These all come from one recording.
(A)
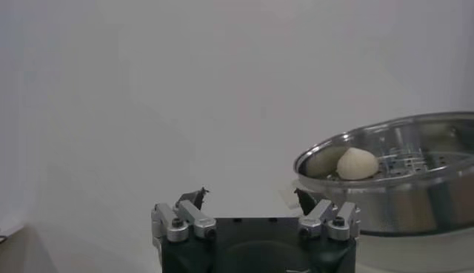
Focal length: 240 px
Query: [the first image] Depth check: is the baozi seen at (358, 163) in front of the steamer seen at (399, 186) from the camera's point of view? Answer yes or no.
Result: No
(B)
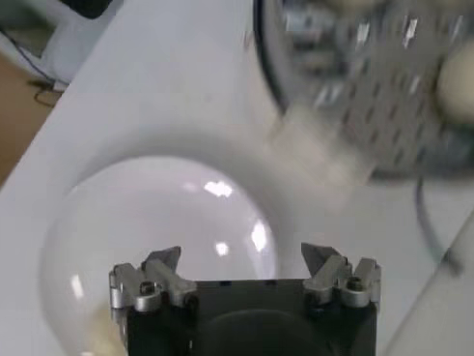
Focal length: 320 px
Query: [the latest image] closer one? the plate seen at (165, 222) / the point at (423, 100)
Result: Going with the point at (423, 100).
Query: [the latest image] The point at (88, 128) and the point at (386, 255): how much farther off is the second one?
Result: About 64 mm further away.
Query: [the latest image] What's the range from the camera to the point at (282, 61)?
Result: Depth: 276 mm.
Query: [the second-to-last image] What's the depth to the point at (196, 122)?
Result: Somewhere near 646 mm.
